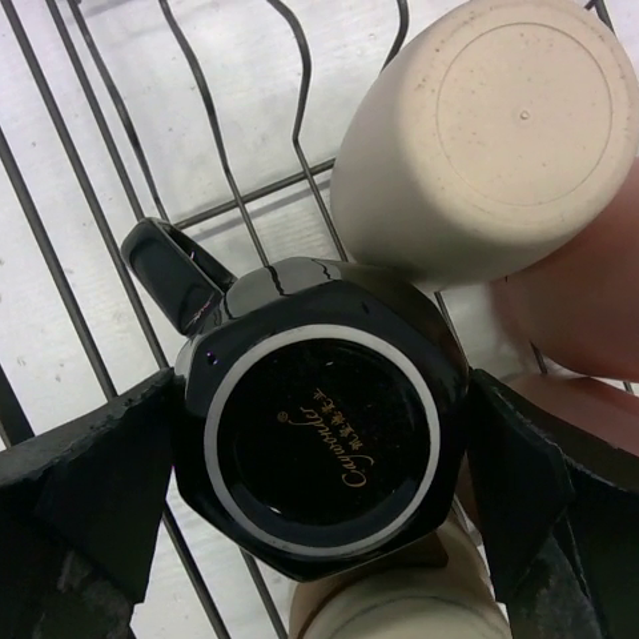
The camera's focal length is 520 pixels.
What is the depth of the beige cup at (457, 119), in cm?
11.1
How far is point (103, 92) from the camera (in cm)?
22.9
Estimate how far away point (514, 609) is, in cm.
10.6
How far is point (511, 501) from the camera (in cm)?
10.6
